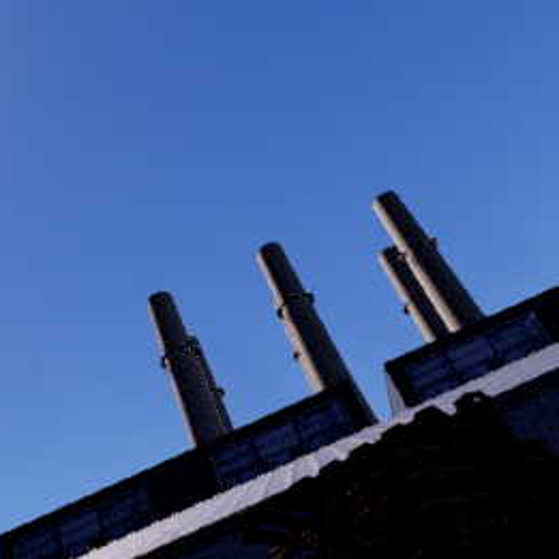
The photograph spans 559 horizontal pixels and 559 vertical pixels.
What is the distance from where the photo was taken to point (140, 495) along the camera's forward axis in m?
19.0

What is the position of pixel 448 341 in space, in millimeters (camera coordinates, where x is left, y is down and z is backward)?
(-4768, 1828, -19786)

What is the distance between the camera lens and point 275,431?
1936 cm

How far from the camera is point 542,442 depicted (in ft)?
20.8

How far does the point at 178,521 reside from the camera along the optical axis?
40.8ft

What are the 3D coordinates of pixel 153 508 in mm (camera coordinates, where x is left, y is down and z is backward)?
(3524, 6344, -18584)

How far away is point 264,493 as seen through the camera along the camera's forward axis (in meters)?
10.1

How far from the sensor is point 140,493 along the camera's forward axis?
19.0 m

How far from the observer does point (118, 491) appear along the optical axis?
19027mm

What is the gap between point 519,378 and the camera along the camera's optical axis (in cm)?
1064

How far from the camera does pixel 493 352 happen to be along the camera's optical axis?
19.5 m
